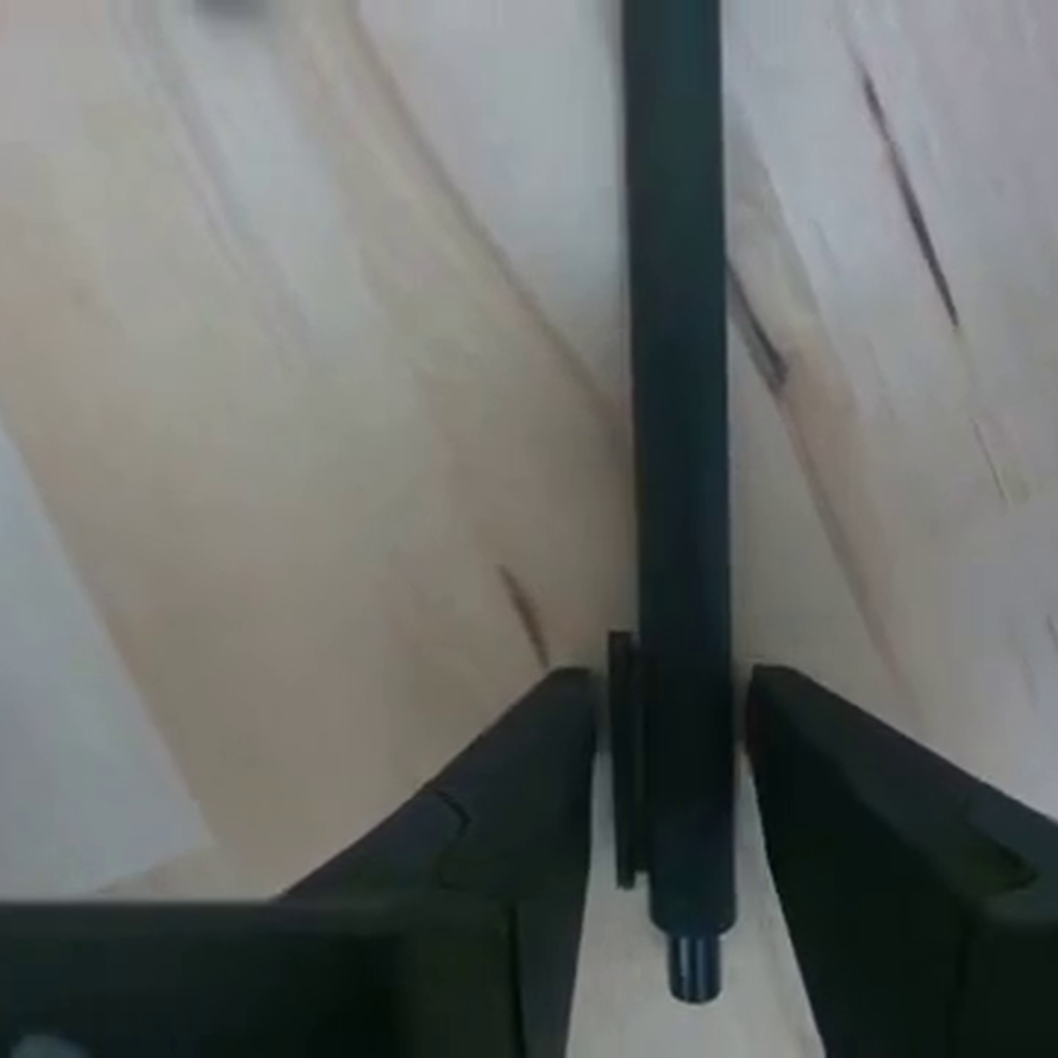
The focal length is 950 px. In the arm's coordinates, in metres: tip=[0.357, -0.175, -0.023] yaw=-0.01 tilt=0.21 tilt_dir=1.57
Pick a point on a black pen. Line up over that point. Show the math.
Black pen: at (671, 386)
Spot straight below the gripper: (671, 695)
Gap right in the picture ≈ -0.002 m
Gap up in the picture ≈ 0.035 m
Picture right, in the arm's axes = (cos(yaw), sin(yaw)) = (cos(-0.01), sin(-0.01)) = (1.000, -0.010)
Picture up, in the arm's axes = (-sin(yaw), cos(yaw)) = (0.010, 1.000)
Move = gap right × picture right + gap up × picture up = -0.002 × (1.000, -0.010) + 0.035 × (0.010, 1.000) = (-0.002, 0.035) m
Goal = tip + move = (0.357, -0.175) + (-0.002, 0.035) = (0.355, -0.140) m
Distance to move = √((-0.002)² + 0.035²) = 0.035 m
Lined up to begin with (within 0.02 m)? 0.035 ≥ 0.02, so no
